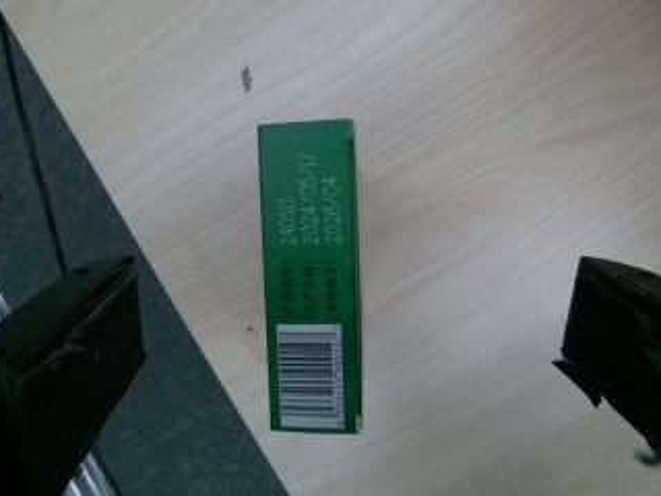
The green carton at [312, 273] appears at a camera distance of 0.13 m.
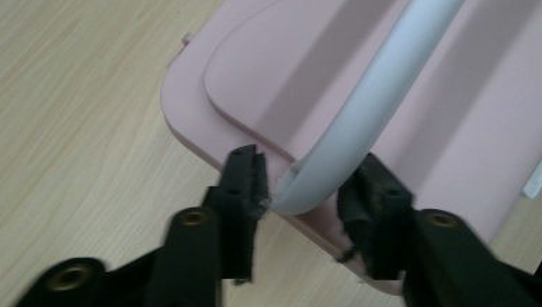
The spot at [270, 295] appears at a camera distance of 0.26 m.
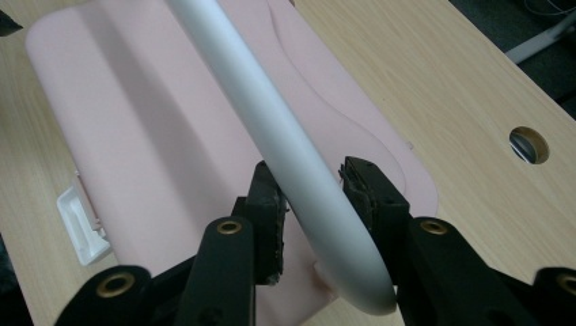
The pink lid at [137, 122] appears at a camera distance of 0.17 m.
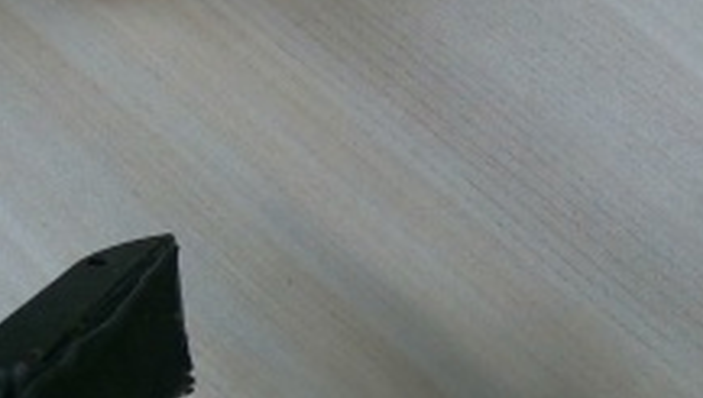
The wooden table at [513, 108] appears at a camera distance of 0.14 m.
